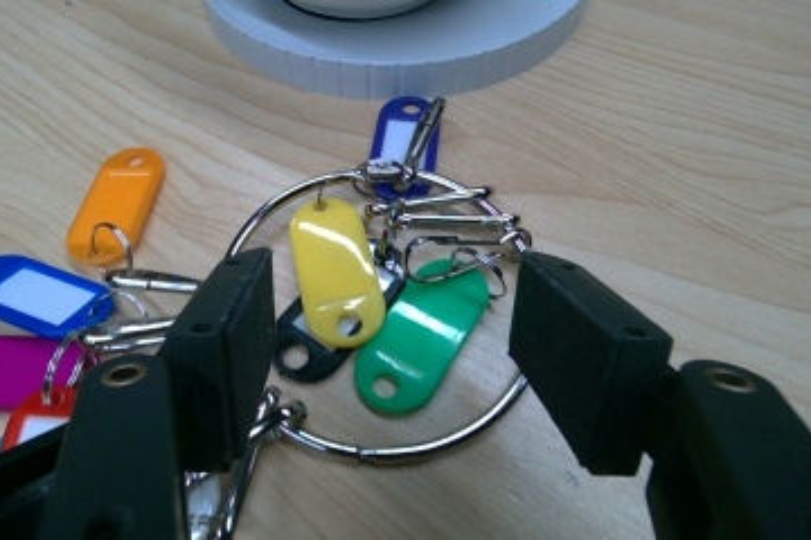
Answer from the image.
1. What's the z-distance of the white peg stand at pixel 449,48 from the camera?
16.9 centimetres
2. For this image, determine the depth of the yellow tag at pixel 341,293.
13.1 centimetres
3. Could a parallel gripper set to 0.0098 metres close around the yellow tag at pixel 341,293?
no
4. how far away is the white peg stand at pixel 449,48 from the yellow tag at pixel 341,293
9.8 centimetres
